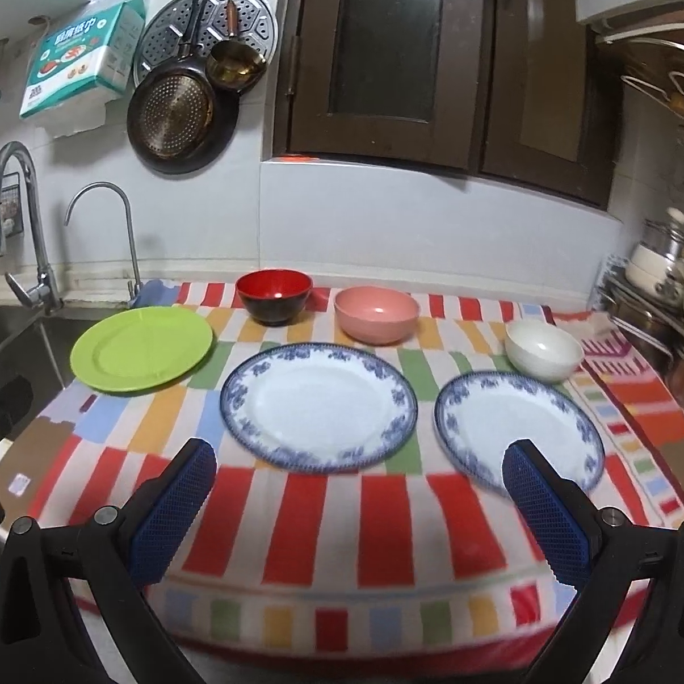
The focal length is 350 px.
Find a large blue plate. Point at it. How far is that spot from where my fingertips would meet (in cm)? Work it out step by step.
Where the fingertips would meet: at (362, 432), depth: about 12.9 cm
Large blue plate: at (319, 405), depth: about 36.4 cm
Forward = object depth - fingertip depth = 36.4 - 12.9 = 23.5 cm
Right of the fingertips: about -4.4 cm
Down from the fingertips: about 3.6 cm
Straight-line distance = sqrt(forward^2 + right^2 + down^2) = sqrt(23.5^2 + (-4.4)^2 + 3.6^2) = 24.2 cm
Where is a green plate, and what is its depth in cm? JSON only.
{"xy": [143, 351], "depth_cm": 40.0}
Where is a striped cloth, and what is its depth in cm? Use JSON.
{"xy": [298, 491], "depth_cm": 26.4}
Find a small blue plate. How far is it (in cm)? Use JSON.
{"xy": [519, 429], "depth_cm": 34.8}
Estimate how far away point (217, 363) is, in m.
0.409
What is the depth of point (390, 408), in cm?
35.9
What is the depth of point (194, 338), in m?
0.430
